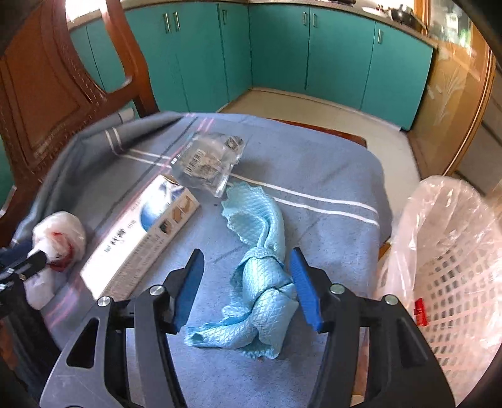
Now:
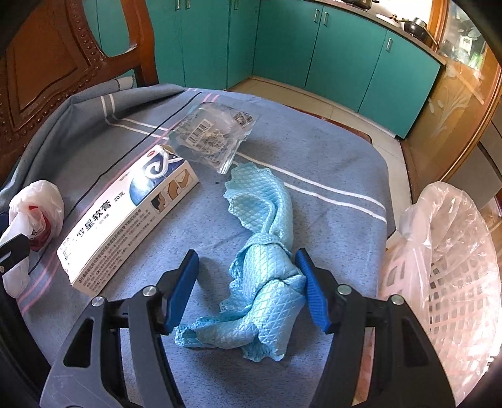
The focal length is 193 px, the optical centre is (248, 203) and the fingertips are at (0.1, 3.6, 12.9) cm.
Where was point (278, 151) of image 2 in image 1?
[270, 168]
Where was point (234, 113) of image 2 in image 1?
[225, 139]
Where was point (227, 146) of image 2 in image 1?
[221, 171]
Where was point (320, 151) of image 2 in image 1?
[310, 163]
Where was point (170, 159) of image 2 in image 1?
[172, 188]
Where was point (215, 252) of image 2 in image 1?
[216, 266]
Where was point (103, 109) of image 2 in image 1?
[109, 142]
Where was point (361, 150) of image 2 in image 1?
[352, 155]
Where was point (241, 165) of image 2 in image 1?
[235, 185]
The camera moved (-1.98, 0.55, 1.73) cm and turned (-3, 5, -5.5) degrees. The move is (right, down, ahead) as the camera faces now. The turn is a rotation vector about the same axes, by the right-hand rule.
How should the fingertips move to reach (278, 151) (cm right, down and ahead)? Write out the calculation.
Same point in image 1: (270, 168)
Lens distortion: small
Corrected for the turn = (270, 168) rotated by (3, -5, 5.5) degrees = (257, 159)
Parallax in x = 257 - 278 = -21 px
Pixels from centre = 257 - 248 = 9 px
Depth = (focal length * move right - pixels from centre * move ahead) / parallax = (193 * (-1.98) - 9 * 1.73) / (-21) = (-382.14 - 15.57) / (-21) = -397.71 / (-21) = 18.9 cm
Right of the camera ≈ 3.1 cm
Down from the camera ≈ -5.4 cm
From the fingertips = (right, down, depth) - fingertips = (3.1, -5.4, 18.9) - (0.1, 3.6, 12.9) = (3.0, -9.0, 6.0) cm
If I closed now, would that point be between the fingertips? no
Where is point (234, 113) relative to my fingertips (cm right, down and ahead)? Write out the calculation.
Same point in image 1: (225, 139)
Lens distortion: small
Corrected for the turn = (225, 139) rotated by (3, -5, 5.5) degrees = (214, 124)
Parallax in x = 214 - 234 = -20 px
Pixels from centre = 214 - 248 = -34 px
Depth = (focal length * move right - pixels from centre * move ahead) / parallax = (193 * (-1.98) - (-34) * 1.73) / (-20) = (-382.14 - (-58.82)) / (-20) = -323.32 / (-20) = 16.2 cm
Right of the camera ≈ -1.3 cm
Down from the camera ≈ -8.3 cm
From the fingertips = (right, down, depth) - fingertips = (-1.3, -8.3, 16.2) - (0.1, 3.6, 12.9) = (-1.4, -11.9, 3.3) cm
If I closed now, would that point be between the fingertips? no
